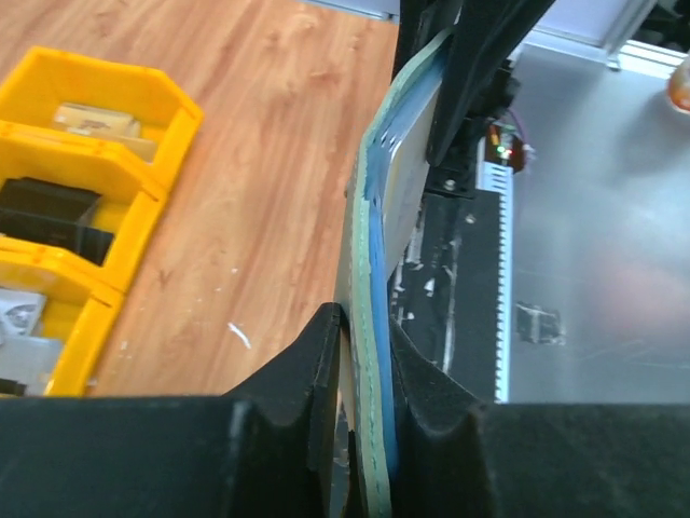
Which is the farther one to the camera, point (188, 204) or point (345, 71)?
point (345, 71)

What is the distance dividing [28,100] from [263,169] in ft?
0.837

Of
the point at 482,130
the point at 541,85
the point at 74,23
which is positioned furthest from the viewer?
the point at 541,85

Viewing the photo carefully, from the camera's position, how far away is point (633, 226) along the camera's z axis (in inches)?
23.05

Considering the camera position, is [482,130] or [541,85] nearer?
[482,130]

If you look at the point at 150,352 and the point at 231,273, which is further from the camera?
the point at 231,273

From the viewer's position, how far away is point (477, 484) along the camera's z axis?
3.4 centimetres

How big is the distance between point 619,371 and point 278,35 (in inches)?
24.76

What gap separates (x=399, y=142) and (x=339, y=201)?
437mm

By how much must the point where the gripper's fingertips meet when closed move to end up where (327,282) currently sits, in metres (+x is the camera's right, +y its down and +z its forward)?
(-0.024, 0.005, 0.350)

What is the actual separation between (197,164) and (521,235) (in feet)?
1.298

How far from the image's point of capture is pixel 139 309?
46.2cm

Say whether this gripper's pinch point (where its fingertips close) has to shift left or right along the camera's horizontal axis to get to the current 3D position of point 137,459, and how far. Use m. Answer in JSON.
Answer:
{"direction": "left", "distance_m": 0.020}

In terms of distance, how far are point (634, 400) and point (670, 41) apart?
7.568ft

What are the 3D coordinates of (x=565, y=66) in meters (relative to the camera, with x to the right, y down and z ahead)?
(0.357, -0.311, 0.736)

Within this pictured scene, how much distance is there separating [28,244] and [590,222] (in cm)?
60.7

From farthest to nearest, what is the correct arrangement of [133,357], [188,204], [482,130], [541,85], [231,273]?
[541,85] → [482,130] → [188,204] → [231,273] → [133,357]

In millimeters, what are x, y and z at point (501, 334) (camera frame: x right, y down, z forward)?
(168, 80, 490)

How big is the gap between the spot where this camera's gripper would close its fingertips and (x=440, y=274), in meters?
0.382

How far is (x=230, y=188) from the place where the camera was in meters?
0.544

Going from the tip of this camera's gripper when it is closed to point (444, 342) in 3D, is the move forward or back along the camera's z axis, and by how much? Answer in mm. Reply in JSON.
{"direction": "forward", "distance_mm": 329}

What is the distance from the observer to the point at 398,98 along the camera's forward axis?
4.85 inches

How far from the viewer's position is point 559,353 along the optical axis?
1.592 ft

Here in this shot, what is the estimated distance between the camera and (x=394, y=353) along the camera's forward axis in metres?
0.106

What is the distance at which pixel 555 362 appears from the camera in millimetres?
480

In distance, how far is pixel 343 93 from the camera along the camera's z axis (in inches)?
25.31

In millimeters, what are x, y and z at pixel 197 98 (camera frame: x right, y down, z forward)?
(-189, -206, 607)
